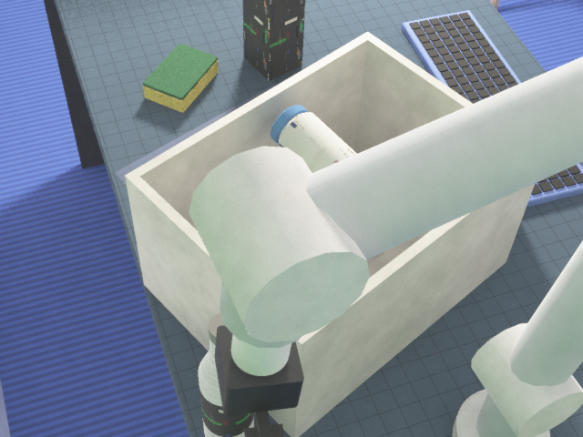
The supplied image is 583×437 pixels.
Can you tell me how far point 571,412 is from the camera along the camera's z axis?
937 millimetres

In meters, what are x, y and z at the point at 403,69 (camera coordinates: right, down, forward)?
(0.147, -0.196, 1.157)

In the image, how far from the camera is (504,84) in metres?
1.438

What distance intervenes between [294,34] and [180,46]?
19.1 cm

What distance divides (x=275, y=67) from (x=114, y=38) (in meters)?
0.292

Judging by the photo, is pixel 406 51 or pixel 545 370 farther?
pixel 406 51

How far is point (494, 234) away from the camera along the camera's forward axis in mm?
1108

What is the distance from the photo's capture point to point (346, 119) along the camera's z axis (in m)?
1.273

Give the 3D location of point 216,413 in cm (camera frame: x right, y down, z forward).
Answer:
(-8.2, 21.4, 96.6)

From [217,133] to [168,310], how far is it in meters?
0.253

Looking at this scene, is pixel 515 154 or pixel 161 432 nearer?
pixel 515 154

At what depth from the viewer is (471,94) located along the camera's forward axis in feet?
4.652

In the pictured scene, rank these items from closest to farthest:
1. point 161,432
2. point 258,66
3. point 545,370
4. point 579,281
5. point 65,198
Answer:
1. point 579,281
2. point 545,370
3. point 258,66
4. point 161,432
5. point 65,198

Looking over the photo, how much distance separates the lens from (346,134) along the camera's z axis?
1299 millimetres

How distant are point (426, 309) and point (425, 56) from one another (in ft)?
1.776

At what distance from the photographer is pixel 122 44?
4.909 feet

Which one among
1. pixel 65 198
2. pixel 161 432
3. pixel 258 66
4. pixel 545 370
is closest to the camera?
pixel 545 370

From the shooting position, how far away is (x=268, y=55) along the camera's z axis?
55.36 inches

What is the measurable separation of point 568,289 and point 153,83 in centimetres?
79.6

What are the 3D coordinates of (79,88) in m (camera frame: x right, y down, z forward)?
(-0.493, -0.302, 2.049)

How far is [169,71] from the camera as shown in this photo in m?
1.407

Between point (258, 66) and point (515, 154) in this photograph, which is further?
point (258, 66)

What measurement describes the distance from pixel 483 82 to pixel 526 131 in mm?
921
